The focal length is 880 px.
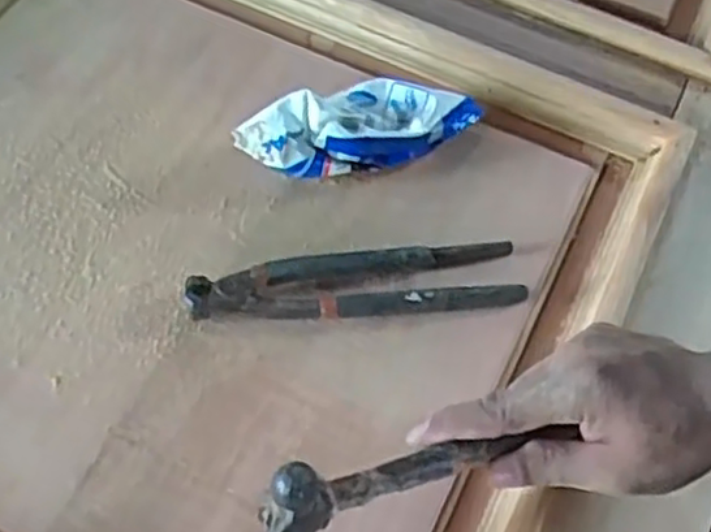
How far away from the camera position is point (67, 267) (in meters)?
0.597

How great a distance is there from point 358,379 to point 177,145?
8.73 inches

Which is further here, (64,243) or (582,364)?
(64,243)

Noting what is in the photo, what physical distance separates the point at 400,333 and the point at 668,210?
20.6 centimetres

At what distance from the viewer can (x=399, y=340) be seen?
0.579 m

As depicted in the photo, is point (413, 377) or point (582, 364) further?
point (413, 377)

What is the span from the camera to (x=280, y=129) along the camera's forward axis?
59.8 cm

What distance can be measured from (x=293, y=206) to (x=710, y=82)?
1.107 feet

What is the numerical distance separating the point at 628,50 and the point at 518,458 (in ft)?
1.224

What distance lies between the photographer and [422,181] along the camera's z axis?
2.119 feet

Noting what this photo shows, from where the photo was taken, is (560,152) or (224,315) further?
(560,152)

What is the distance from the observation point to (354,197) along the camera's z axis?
0.634m

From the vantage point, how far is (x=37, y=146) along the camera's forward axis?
2.106ft

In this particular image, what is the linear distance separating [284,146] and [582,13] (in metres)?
0.281

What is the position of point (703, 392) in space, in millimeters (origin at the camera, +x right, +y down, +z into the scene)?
(179, 65, 450)

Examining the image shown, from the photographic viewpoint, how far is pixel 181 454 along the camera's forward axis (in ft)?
1.780

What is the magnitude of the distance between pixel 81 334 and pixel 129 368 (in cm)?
4.1

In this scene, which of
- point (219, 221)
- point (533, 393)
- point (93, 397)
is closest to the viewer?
point (533, 393)

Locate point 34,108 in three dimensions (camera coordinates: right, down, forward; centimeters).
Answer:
(-23.9, -11.7, 65.9)

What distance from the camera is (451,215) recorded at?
625mm

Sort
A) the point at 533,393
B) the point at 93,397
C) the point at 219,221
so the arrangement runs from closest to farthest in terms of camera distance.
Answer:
1. the point at 533,393
2. the point at 93,397
3. the point at 219,221

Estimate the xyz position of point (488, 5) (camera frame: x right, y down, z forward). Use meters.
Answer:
(0.109, -0.213, 0.709)

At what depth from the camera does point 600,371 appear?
17.74 inches
